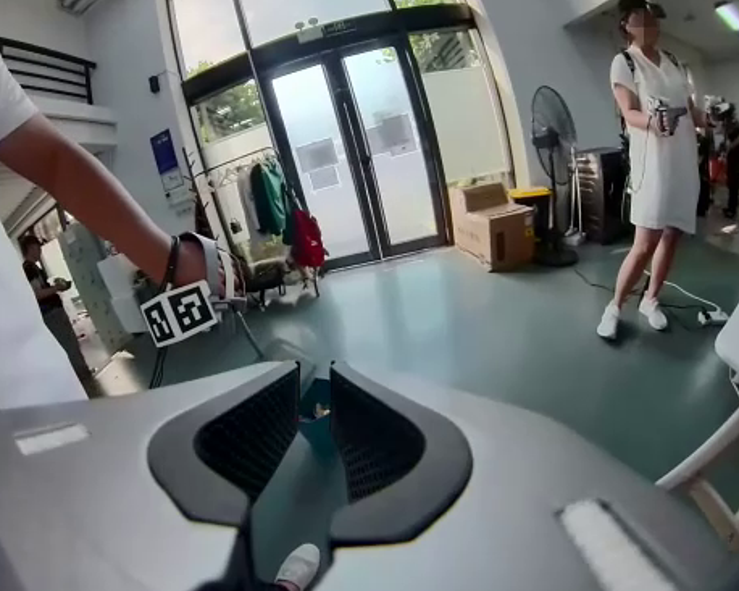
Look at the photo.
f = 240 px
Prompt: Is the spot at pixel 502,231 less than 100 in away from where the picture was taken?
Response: Yes.

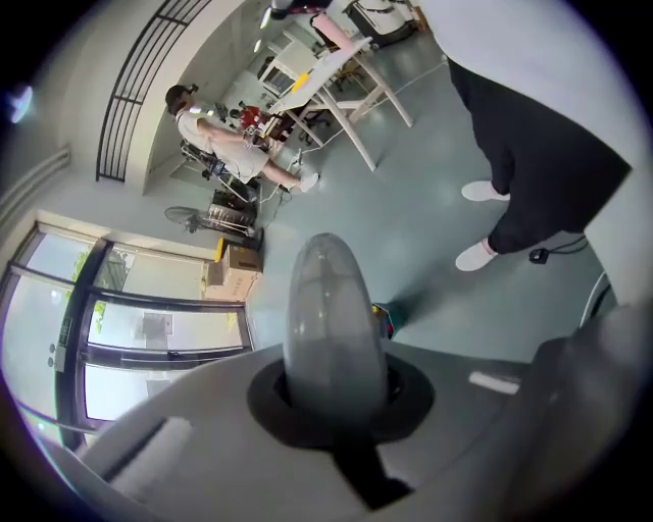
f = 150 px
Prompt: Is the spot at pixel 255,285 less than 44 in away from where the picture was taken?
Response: No.

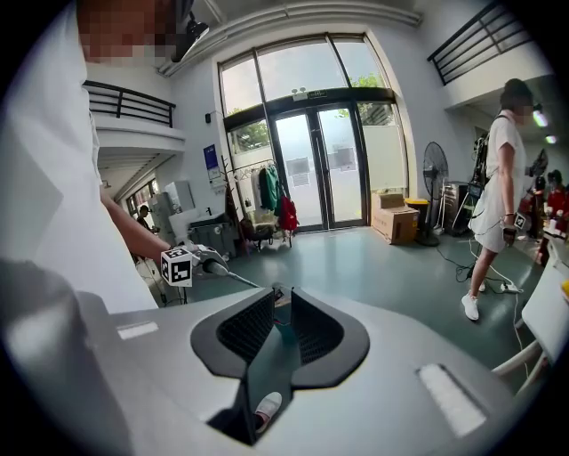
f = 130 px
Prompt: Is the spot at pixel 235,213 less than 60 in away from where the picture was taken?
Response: No.

